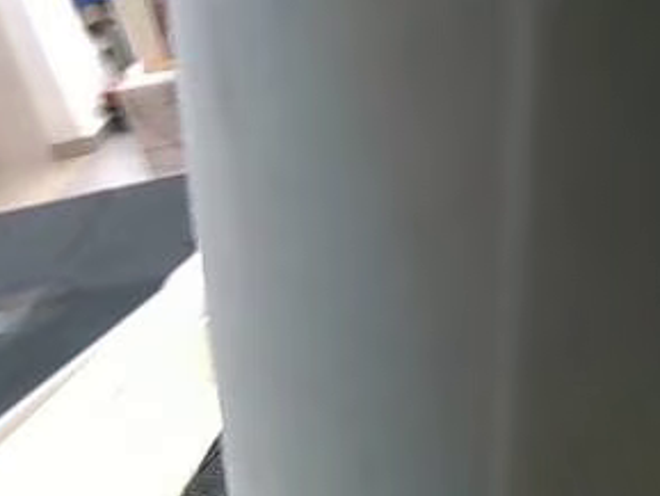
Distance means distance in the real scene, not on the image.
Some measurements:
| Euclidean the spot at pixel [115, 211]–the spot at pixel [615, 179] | 74.1 cm |
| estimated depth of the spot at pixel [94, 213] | 76.7 cm |
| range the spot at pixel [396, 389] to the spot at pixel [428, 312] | 0.5 cm |
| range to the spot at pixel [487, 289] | 4.5 cm |
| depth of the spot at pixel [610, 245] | 4.2 cm |
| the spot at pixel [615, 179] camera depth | 4.1 cm |
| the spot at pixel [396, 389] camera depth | 4.9 cm |
